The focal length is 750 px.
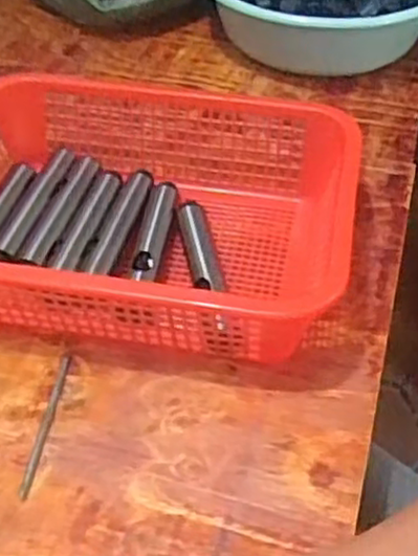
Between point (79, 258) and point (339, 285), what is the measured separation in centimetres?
22.7

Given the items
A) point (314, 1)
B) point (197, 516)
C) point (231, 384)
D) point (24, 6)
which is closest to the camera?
point (197, 516)

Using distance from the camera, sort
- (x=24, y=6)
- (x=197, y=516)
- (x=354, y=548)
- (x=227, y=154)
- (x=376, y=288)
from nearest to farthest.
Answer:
(x=354, y=548)
(x=197, y=516)
(x=376, y=288)
(x=227, y=154)
(x=24, y=6)

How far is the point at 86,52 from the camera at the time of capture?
34.48 inches

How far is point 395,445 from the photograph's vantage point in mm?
1258

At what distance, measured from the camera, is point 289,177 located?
668 mm

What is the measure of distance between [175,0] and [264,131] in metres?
0.301

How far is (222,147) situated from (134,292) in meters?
0.232

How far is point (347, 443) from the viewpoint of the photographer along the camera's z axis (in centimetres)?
50.3

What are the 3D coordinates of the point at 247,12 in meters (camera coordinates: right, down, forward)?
(0.040, -0.277, 0.757)

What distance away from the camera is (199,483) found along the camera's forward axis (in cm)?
48.8

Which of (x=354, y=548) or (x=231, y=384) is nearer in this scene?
(x=354, y=548)

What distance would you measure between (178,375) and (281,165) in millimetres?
224

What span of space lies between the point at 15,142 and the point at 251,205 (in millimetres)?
227

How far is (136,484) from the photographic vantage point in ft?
1.603

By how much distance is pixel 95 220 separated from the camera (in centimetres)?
62.7

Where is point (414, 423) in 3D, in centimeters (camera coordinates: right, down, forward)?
(35.0, 24.6, 128.7)

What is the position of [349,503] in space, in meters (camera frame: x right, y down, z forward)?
(0.088, 0.139, 0.475)

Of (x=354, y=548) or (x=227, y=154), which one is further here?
(x=227, y=154)

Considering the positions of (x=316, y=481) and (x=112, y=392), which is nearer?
(x=316, y=481)

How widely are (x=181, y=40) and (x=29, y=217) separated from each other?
1.239 ft

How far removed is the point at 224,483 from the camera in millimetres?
487

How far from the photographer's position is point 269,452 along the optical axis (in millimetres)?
503
